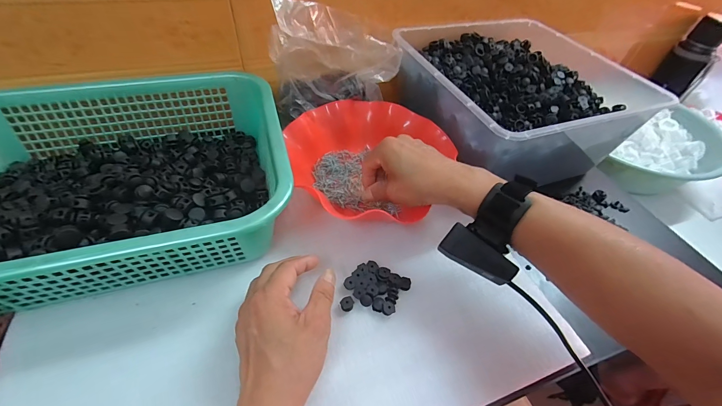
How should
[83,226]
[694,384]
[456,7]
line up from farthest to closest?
[456,7], [83,226], [694,384]

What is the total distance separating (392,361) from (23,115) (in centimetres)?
55.3

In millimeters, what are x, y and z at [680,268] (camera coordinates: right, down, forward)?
(230, 47, 233)

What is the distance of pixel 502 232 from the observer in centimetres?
29.6

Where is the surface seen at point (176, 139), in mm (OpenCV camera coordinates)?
(-265, -91, 466)

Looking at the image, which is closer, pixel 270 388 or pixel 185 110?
pixel 270 388

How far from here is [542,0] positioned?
975 millimetres

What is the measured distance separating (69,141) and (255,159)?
26.2 centimetres

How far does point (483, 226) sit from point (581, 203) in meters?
0.275

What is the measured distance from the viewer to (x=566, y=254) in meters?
0.266

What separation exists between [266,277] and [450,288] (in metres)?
0.203

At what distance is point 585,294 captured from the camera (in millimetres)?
265

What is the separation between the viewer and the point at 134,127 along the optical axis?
46.2cm

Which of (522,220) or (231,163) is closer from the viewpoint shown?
(522,220)

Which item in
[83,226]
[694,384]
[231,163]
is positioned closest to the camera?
[694,384]

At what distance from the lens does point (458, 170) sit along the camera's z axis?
324 mm

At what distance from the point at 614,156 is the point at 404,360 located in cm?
56.9

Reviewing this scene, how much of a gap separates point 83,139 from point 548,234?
582 mm

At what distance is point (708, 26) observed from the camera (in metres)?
0.727

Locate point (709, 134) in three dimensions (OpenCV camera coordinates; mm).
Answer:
(710, -139, 658)

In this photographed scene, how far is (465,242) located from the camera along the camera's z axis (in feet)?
1.017

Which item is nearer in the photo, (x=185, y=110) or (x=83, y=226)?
(x=83, y=226)

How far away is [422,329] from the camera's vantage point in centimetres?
33.7
